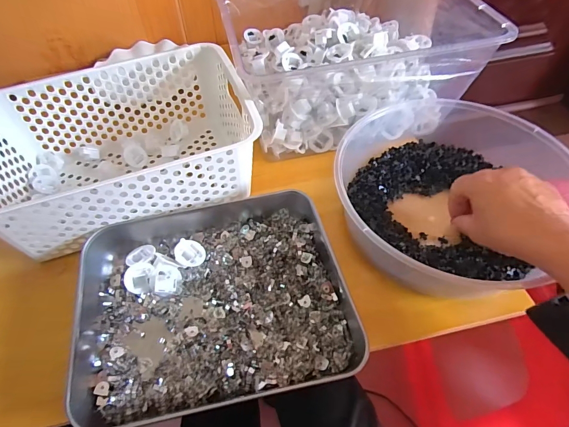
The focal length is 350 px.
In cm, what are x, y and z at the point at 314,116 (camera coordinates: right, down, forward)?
(3.7, -12.5, 45.4)

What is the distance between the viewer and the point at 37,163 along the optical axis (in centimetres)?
45.7

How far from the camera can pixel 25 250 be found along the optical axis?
0.356m

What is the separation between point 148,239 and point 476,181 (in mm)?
348

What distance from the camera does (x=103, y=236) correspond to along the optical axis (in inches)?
14.30

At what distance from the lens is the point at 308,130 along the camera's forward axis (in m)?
0.456

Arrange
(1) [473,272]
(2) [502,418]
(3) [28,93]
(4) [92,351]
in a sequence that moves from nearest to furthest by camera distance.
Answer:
(4) [92,351]
(1) [473,272]
(3) [28,93]
(2) [502,418]

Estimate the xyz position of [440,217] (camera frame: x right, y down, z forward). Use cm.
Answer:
(18.3, 0.5, 43.1)

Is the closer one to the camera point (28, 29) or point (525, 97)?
point (28, 29)

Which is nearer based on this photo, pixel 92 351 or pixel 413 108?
pixel 92 351

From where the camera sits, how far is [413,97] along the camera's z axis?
19.64 inches

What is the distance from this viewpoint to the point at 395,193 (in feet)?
1.444

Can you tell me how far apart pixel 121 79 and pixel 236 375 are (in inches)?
15.18

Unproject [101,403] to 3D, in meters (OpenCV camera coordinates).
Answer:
(-0.161, 0.167, 0.291)

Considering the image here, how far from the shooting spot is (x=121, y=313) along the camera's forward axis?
34.6cm

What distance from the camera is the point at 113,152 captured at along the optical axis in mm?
484

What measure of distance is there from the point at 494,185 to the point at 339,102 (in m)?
0.201

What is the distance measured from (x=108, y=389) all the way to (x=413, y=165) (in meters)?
0.415

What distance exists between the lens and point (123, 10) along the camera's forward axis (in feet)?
1.905

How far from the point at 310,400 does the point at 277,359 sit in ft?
0.539

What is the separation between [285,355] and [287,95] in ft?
1.014

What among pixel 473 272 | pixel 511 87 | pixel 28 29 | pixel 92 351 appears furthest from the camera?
pixel 511 87

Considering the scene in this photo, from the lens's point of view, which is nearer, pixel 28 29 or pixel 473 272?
pixel 473 272
